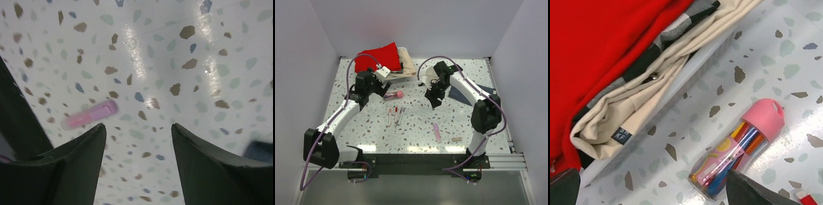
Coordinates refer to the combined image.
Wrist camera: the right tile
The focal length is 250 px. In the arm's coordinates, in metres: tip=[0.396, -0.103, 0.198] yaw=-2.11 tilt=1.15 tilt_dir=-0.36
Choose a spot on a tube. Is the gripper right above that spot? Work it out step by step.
Tube: pixel (729, 155)
Spot straight below the gripper: (704, 187)
Error right in the picture ≈ 0.029 m
Error up in the picture ≈ 0.035 m
Picture right, in the arm's axes = (cos(yaw), sin(yaw)) = (cos(-2.11), sin(-2.11)) = (-0.513, -0.858)
Picture up, in the arm's axes = (-sin(yaw), cos(yaw)) = (0.858, -0.513)
Move = error right × picture right + error up × picture up = 0.029 × (-0.513, -0.858) + 0.035 × (0.858, -0.513) = (0.015, -0.043) m
Target = tip + move = (0.396, -0.103) + (0.015, -0.043) = (0.411, -0.146) m
Distance to move = √(0.015² + (-0.043)²) = 0.046 m
Lined up (within 0.02 m)? 0.046 ≥ 0.02, so no
